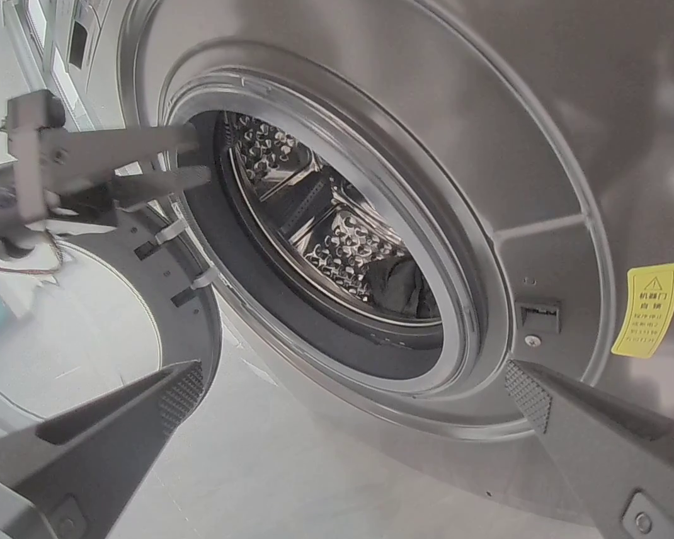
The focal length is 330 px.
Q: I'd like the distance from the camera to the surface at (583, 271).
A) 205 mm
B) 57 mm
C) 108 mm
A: C)
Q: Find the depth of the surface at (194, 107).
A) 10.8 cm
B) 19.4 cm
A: B)
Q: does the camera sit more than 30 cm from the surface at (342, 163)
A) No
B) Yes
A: A)
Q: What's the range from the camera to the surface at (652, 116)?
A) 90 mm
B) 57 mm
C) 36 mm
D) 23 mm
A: B)
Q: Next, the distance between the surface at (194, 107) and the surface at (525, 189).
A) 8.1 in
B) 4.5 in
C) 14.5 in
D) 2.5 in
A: A)
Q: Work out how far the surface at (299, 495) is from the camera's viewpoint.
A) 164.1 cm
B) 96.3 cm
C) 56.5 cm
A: C)
